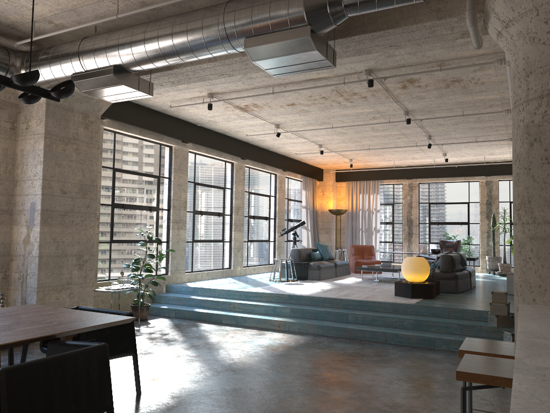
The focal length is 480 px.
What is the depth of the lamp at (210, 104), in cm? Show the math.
Edge pixels: (210, 92), (211, 110)
Real size ≈ 28.3 cm
Apparent size = √((211 - 210)² + (110 - 92)²) = 18 px
Depth = focal length × real size / apparent size = 480 × 28.3 / 18 = 754.7 cm
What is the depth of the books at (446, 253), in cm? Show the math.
Edge pixels: (439, 255), (457, 252)
Real size ≈ 41.1 cm
Apparent size = √((457 - 439)² + (255 - 252)²) = 18 px
Depth = focal length × real size / apparent size = 480 × 41.1 / 18 = 1096.0 cm
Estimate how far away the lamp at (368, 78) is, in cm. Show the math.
Edge pixels: (365, 69), (372, 87)
Real size ≈ 25.4 cm
Apparent size = √((372 - 365)² + (87 - 69)²) = 19 px
Depth = focal length × real size / apparent size = 480 × 25.4 / 19 = 641.7 cm
